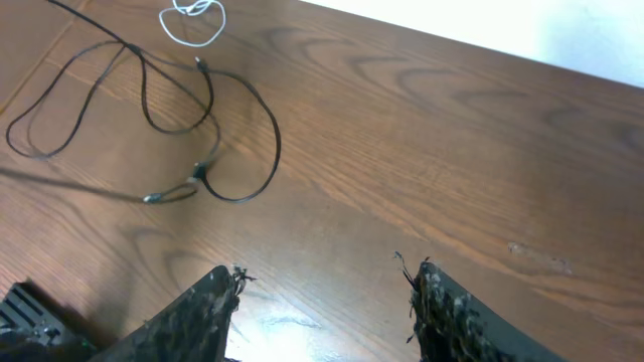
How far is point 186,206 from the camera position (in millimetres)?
583

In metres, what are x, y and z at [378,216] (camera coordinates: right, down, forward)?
(0.094, 0.058, 0.510)

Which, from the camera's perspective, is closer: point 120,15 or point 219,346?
point 219,346

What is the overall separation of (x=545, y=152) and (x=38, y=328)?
863 millimetres

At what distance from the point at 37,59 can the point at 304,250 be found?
827 millimetres

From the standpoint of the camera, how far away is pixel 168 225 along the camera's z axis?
1.901 feet

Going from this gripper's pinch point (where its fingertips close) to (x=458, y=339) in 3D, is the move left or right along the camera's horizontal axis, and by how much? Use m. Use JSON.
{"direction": "right", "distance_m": 0.029}

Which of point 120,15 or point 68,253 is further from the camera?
point 120,15

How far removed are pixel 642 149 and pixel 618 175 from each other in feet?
0.173

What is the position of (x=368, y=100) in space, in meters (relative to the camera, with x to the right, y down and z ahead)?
(0.088, -0.140, 0.575)

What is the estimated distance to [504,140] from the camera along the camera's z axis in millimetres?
506

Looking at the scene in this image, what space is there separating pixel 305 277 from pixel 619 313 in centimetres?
41.3

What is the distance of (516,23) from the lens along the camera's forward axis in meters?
0.492

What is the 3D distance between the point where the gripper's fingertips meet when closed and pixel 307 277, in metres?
0.425

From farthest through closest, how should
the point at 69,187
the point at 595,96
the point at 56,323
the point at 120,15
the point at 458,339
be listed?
the point at 120,15, the point at 69,187, the point at 56,323, the point at 595,96, the point at 458,339

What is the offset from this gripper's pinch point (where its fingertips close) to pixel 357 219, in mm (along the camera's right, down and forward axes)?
(61, 29, 420)

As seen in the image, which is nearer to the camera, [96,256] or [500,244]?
[500,244]

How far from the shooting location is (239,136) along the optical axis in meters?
0.605

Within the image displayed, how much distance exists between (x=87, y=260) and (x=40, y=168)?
0.833 ft

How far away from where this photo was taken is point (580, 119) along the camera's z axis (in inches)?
19.41

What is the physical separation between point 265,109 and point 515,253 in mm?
472

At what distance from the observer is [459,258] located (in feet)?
1.536

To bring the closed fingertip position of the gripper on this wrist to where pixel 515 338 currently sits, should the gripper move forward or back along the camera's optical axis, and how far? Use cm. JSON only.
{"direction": "back", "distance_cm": 3.7}

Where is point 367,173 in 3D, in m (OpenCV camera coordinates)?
(0.080, -0.010, 0.535)

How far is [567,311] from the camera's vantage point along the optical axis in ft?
1.387

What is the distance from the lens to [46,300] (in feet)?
1.916

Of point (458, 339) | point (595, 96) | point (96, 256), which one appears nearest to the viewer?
point (458, 339)
